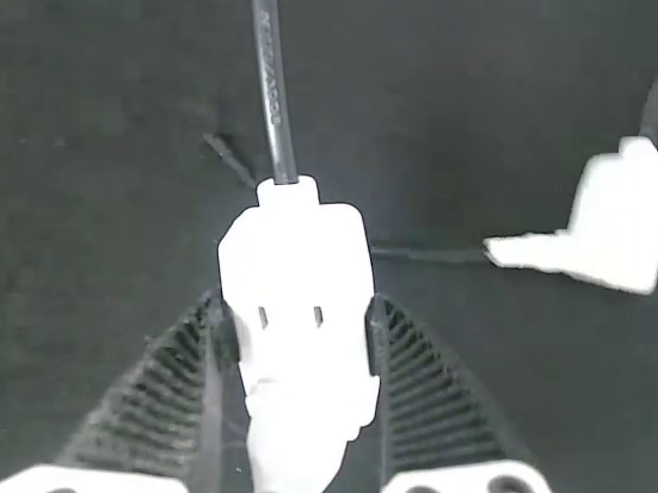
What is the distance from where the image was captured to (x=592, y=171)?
21.8 cm

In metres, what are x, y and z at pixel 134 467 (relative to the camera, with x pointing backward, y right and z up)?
(-0.082, -0.029, -0.033)

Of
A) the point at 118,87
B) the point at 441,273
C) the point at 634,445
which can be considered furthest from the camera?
the point at 634,445

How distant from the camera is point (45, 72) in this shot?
0.195 m

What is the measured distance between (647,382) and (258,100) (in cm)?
20.5

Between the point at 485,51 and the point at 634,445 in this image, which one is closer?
the point at 485,51

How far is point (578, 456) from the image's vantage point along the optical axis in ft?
0.791

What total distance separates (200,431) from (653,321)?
0.718 ft

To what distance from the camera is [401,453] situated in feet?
0.280

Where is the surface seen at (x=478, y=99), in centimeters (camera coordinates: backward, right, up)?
(-21.6, 5.9, 5.8)

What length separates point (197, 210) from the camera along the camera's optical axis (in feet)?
0.681

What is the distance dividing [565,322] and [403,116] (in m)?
0.111

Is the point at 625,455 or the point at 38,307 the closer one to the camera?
the point at 38,307

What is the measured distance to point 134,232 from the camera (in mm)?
206

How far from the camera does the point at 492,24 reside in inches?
8.35

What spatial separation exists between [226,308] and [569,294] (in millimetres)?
164

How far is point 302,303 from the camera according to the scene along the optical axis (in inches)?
4.79

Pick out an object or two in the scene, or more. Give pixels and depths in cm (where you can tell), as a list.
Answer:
- black cord [271, 69]
- white outlet socket [293, 260]: 12.1 cm
- white two-prong plug [619, 219]: 20.4 cm
